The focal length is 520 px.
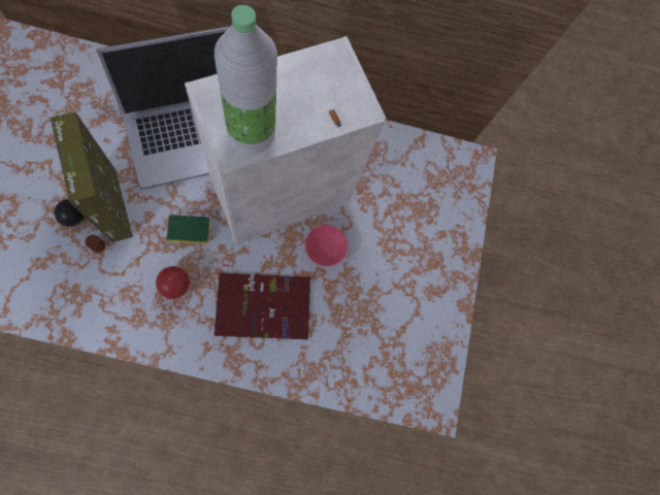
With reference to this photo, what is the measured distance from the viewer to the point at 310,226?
55.19 inches

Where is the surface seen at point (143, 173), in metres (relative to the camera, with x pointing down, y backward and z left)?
(-0.197, -1.374, 0.496)

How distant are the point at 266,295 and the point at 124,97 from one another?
648 millimetres

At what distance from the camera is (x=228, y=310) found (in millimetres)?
1308

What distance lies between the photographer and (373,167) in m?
1.470

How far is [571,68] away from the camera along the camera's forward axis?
2.437 meters

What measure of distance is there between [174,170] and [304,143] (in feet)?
1.864

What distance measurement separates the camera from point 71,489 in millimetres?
1740

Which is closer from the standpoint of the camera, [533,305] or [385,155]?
[385,155]

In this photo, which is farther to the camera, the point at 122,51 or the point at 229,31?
the point at 122,51

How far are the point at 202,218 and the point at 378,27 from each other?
0.703 metres

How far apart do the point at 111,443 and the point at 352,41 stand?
60.90 inches

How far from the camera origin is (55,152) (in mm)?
1374

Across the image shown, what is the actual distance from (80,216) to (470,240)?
1.032m

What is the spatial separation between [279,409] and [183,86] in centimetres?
116.0

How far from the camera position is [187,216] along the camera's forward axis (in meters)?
1.340

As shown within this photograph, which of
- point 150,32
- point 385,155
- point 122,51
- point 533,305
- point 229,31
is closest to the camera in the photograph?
point 229,31

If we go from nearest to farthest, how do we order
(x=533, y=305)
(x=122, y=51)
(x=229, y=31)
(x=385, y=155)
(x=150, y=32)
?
(x=229, y=31) < (x=122, y=51) < (x=385, y=155) < (x=150, y=32) < (x=533, y=305)

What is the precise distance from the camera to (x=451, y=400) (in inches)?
52.04

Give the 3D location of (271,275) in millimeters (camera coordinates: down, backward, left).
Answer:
(74, -1344, 152)

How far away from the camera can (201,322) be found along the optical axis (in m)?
1.302

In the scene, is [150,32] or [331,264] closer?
[331,264]

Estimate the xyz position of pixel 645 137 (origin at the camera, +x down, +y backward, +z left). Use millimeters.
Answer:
(-507, -2382, -1456)
